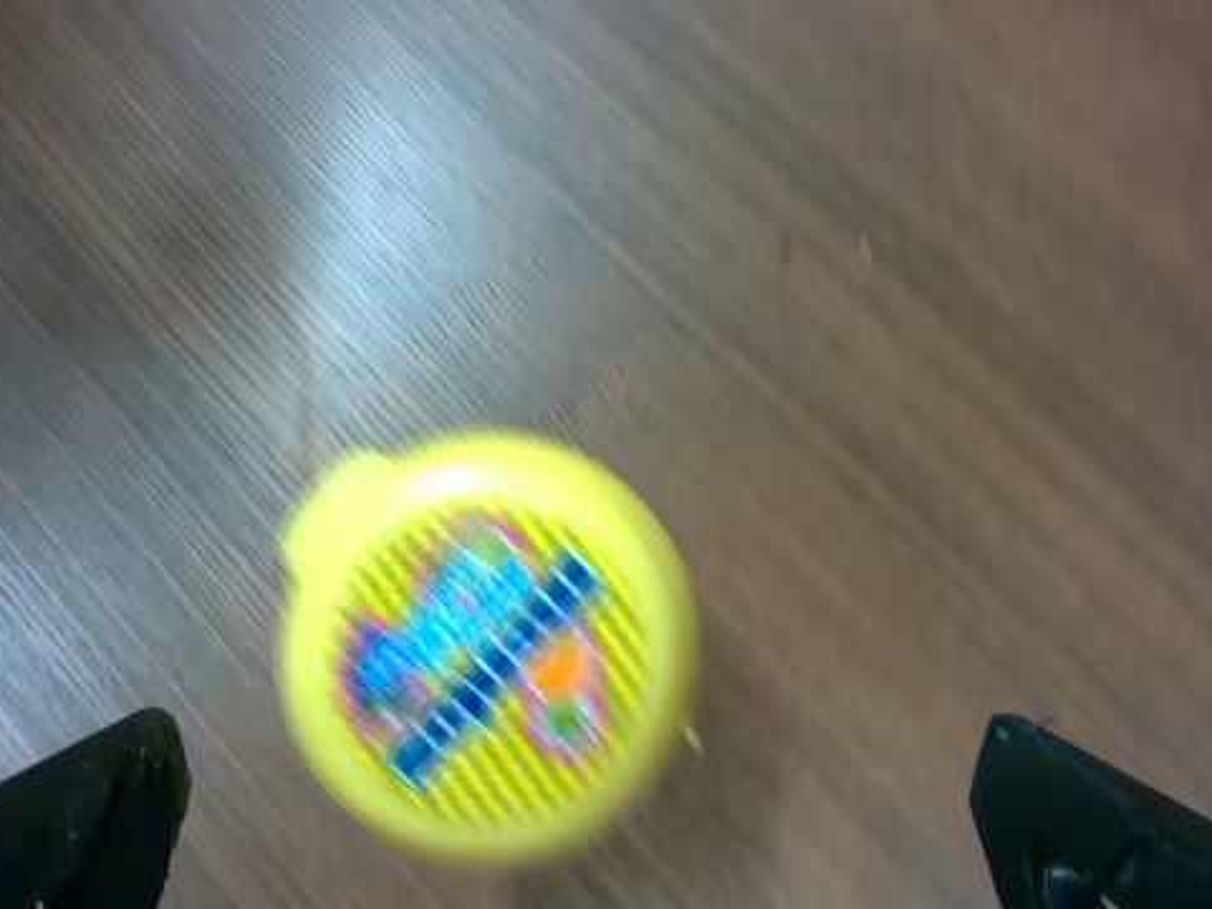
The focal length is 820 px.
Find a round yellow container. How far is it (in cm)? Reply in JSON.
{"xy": [491, 652], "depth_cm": 9.8}
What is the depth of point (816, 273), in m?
0.209
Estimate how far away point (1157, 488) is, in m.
0.197
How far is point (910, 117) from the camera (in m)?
0.217
